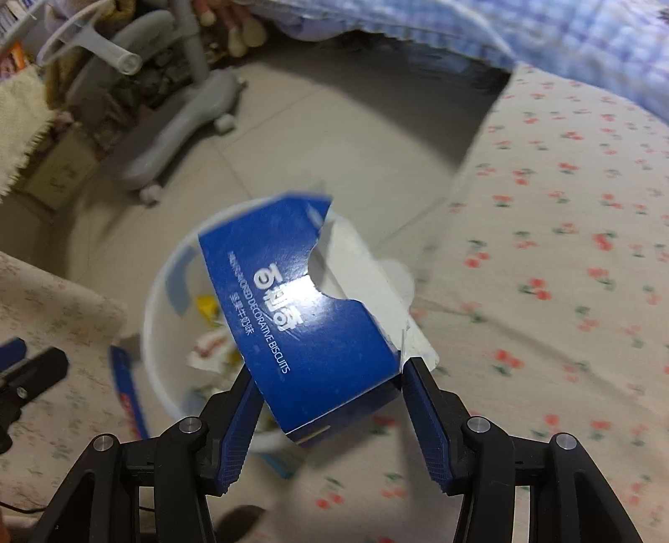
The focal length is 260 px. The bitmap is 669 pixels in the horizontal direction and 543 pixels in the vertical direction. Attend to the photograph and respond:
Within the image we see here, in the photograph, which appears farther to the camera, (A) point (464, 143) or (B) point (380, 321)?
(A) point (464, 143)

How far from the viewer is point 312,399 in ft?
0.308

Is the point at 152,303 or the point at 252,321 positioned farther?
the point at 152,303

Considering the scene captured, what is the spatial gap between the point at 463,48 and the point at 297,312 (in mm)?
527

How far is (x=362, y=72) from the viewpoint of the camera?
84.0 centimetres

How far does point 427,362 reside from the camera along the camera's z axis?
0.370 feet

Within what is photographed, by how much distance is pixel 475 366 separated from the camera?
0.119 metres

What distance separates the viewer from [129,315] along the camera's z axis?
0.621m

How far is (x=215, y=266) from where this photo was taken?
110 millimetres

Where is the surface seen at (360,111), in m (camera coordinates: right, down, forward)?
(0.073, -0.468, 0.724)

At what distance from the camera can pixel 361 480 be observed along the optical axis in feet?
0.363

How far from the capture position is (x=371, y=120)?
27.34 inches

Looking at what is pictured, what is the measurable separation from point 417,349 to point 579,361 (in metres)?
0.086

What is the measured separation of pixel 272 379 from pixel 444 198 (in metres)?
0.535

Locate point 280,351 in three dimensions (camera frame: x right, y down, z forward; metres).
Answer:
(-0.019, 0.026, 0.099)

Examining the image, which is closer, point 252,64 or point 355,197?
point 355,197

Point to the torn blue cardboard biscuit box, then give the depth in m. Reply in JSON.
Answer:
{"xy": [305, 310], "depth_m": 0.105}

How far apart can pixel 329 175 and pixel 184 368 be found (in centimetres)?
53.3
